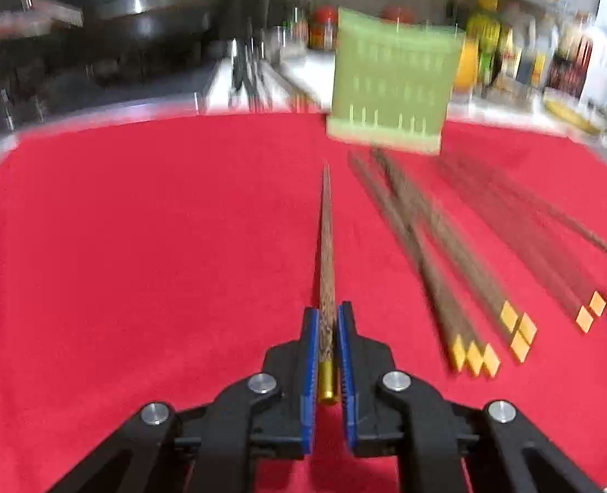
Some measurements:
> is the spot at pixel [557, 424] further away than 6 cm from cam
yes
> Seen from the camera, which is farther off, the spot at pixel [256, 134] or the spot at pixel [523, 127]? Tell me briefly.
The spot at pixel [523, 127], by depth.
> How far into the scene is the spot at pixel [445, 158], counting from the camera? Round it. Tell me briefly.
Approximately 36 cm.
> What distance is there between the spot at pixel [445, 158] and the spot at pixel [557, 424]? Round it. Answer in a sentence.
It's about 30 cm.
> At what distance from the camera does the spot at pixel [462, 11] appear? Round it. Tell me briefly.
Looks like 67 cm.
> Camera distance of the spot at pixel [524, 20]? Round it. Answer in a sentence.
The camera is 64 cm from the spot at pixel [524, 20].
